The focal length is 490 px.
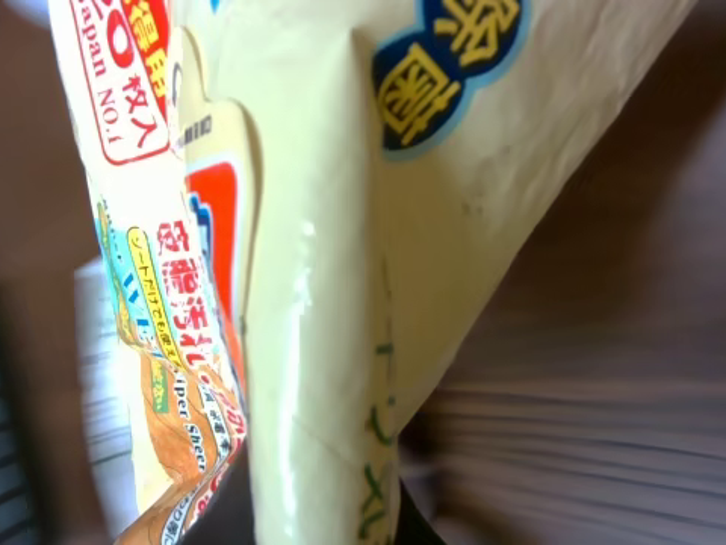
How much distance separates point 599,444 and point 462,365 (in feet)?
0.16

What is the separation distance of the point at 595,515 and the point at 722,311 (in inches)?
3.04

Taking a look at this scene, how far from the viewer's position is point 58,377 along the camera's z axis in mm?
399

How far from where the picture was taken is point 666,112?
0.14m

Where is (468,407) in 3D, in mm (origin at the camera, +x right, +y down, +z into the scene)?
(38, 50, 186)

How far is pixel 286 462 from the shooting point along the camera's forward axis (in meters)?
0.06

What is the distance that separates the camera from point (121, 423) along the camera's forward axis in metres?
0.34

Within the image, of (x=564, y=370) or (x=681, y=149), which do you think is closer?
(x=681, y=149)

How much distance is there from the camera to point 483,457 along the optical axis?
0.19 m

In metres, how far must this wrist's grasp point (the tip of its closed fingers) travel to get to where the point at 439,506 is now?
0.13

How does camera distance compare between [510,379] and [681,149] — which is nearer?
[681,149]

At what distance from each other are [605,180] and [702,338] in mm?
50

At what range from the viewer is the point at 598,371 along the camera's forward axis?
158 mm

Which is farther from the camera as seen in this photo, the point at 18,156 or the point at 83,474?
the point at 83,474

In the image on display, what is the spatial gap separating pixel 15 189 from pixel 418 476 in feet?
1.26

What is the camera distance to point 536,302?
164mm

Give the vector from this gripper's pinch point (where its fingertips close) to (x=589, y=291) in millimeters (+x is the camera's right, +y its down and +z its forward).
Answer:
(78, -29, 61)

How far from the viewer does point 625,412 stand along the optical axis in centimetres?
15.7

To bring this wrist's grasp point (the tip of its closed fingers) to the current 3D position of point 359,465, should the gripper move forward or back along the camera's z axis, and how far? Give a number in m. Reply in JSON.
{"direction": "back", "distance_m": 0.035}

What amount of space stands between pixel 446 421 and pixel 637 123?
4.64 inches

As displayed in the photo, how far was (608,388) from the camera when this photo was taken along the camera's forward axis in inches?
6.21

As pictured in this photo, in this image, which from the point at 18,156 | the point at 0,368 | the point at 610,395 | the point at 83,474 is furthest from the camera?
the point at 0,368

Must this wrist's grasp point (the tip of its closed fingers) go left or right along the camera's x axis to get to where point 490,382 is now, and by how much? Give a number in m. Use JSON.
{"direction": "right", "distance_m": 0.055}

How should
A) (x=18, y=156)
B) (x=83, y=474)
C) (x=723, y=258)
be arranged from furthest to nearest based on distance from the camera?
1. (x=83, y=474)
2. (x=18, y=156)
3. (x=723, y=258)

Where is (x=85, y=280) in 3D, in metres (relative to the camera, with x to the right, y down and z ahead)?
(-0.200, 0.006, 0.334)

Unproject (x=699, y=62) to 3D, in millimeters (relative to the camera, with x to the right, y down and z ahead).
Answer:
(83, -52, 130)

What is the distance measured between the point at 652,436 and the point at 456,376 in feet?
0.20
